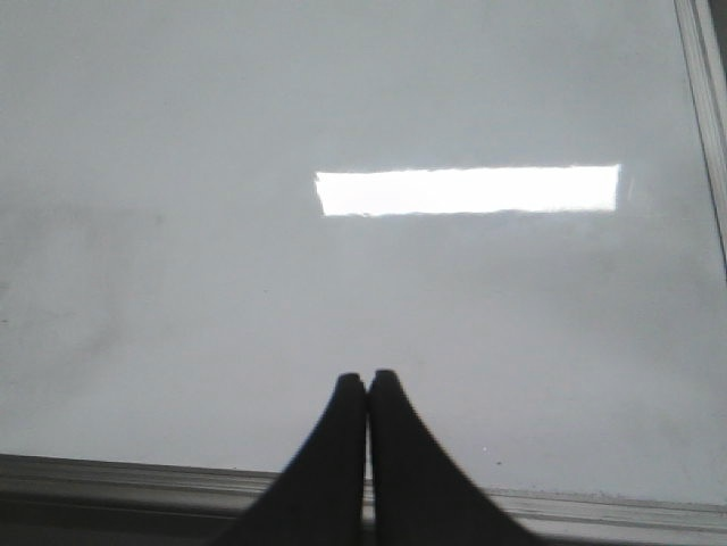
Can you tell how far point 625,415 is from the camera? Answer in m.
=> 0.265 m.
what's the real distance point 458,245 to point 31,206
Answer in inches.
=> 10.1 in.
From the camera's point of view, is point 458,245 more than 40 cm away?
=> No.
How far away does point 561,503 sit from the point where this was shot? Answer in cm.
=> 25.4 cm.
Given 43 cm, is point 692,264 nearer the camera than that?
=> Yes.
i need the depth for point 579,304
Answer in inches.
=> 11.2 in.
